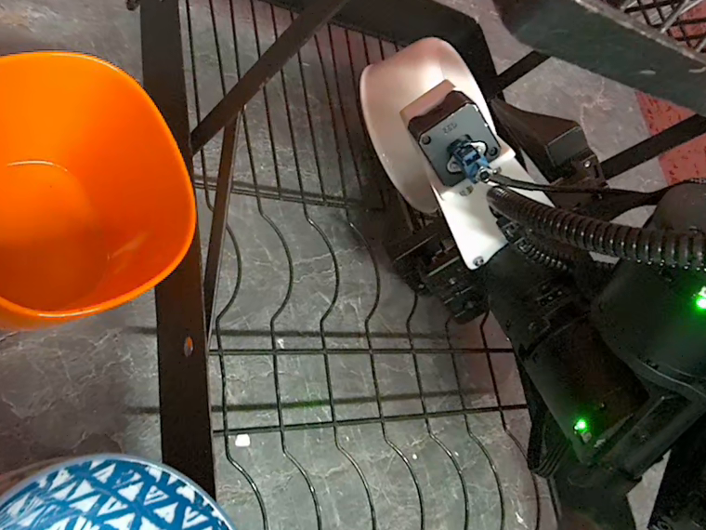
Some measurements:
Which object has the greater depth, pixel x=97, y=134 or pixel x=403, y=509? Pixel x=403, y=509
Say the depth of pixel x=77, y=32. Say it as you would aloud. Three hundred fifty-one millimetres
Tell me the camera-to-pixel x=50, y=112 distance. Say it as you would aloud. Two hundred eighty-two millimetres
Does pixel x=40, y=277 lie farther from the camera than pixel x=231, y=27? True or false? False
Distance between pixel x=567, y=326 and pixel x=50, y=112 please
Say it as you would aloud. Two hundred seventy-one millimetres
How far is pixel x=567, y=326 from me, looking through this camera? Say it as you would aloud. Three hundred thirty-three millimetres
